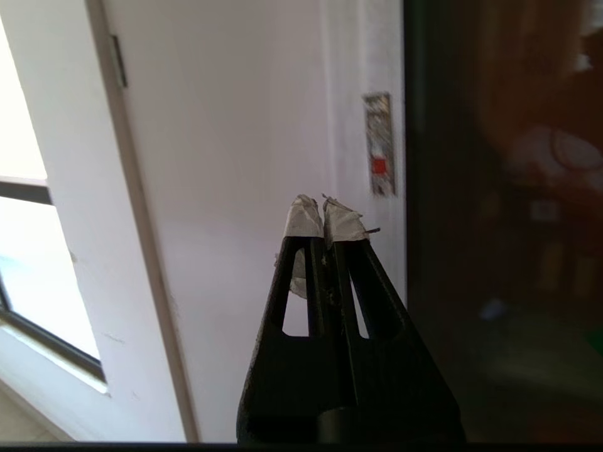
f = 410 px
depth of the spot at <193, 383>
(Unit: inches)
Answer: about 41.2 inches
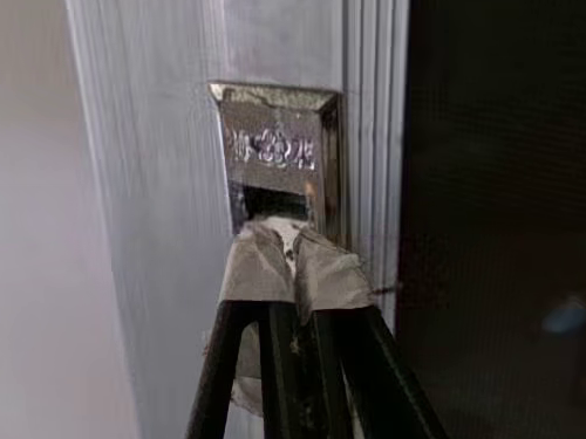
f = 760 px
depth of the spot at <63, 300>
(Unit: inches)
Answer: about 21.3 inches
